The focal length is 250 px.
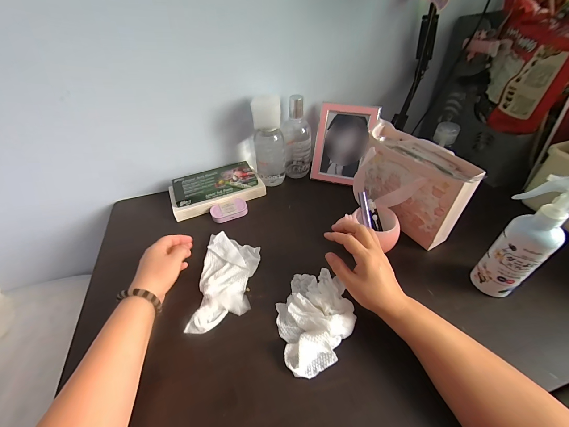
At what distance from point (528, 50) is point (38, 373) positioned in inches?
43.72

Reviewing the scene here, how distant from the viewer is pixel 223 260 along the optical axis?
0.47m

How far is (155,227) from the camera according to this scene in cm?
55.0

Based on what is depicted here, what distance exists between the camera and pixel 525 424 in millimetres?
246

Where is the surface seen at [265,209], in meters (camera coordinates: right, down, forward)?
(-0.050, -0.011, 0.654)

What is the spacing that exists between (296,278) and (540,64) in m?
0.56

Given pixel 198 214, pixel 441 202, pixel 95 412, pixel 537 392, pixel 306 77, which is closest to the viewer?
pixel 95 412

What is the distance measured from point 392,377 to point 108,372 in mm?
340

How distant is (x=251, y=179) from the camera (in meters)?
0.59

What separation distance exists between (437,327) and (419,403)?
0.10m

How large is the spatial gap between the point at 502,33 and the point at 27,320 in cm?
120.4

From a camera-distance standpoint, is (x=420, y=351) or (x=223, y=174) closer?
(x=420, y=351)

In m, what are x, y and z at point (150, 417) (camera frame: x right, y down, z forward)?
(-0.160, 0.244, 0.299)

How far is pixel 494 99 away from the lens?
539 millimetres

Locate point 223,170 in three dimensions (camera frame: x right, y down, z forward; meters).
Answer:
(-0.150, -0.107, 0.619)

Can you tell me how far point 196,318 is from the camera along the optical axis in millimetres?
381

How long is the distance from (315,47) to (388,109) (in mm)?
233

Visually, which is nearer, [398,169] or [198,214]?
[398,169]

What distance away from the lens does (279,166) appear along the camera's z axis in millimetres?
603

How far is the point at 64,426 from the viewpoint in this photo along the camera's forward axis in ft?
0.71

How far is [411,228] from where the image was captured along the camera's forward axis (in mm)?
483

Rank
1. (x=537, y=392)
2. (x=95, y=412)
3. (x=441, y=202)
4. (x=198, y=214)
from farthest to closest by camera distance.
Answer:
(x=198, y=214), (x=441, y=202), (x=537, y=392), (x=95, y=412)
